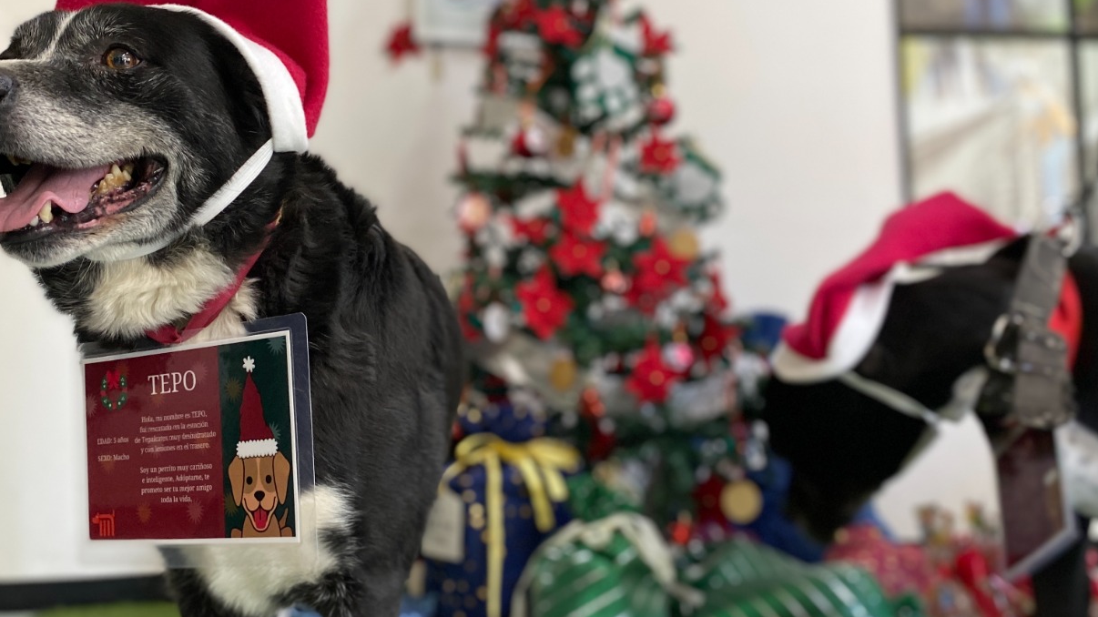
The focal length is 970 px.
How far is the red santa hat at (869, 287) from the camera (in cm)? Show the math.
Opposite edges: (774, 372), (979, 207)
Actual span ≈ 36.9 cm
Apparent span = sqrt((979 - 774)^2 + (372 - 207)^2) = 263 px
Depth = focal length * actual span / apparent span = 970 * 36.9 / 263 = 136.1 cm
